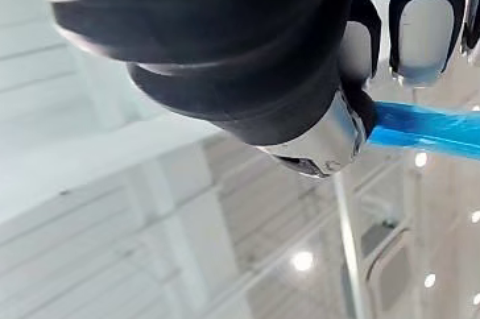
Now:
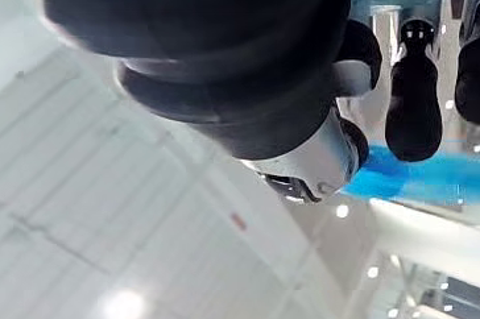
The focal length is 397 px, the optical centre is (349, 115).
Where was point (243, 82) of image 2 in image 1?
on the gripper
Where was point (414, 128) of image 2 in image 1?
moved
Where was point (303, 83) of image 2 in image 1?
on the gripper
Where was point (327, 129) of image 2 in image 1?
on the gripper
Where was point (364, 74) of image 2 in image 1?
on the gripper
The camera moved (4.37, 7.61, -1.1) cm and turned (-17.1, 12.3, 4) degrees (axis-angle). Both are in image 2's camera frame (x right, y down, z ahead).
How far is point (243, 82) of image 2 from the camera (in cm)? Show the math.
Match in image 1: it moves with the camera, so can't triangulate
Depth by eye ≈ 6.0 cm
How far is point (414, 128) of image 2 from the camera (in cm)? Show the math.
Match in image 1: it moved, so can't triangulate
Depth by eye ≈ 15.0 cm
